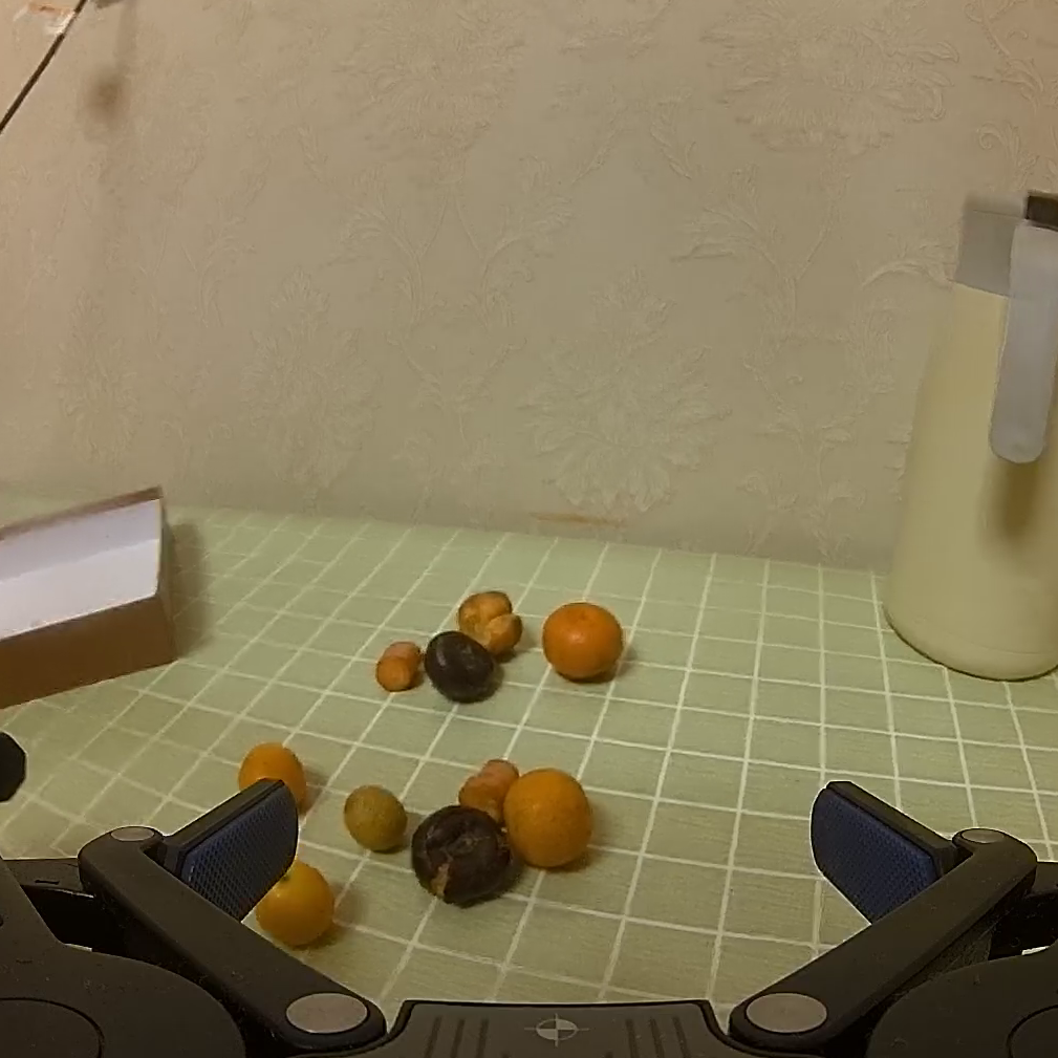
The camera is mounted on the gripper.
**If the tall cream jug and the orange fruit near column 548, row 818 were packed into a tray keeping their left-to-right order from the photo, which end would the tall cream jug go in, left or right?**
Right.

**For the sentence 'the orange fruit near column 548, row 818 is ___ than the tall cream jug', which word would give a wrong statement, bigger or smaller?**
Bigger.

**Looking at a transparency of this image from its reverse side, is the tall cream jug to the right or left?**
Left.

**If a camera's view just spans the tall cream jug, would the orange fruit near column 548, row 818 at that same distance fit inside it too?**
Yes.

